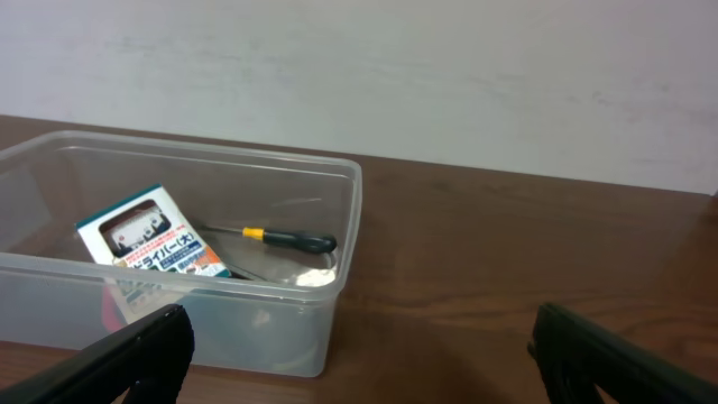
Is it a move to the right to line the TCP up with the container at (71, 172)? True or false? false
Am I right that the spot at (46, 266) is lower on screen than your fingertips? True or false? false
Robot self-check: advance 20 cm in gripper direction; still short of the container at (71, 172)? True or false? true
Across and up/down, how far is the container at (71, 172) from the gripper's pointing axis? 28.7 cm to the left, then 5.3 cm down
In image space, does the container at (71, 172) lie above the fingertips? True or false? true
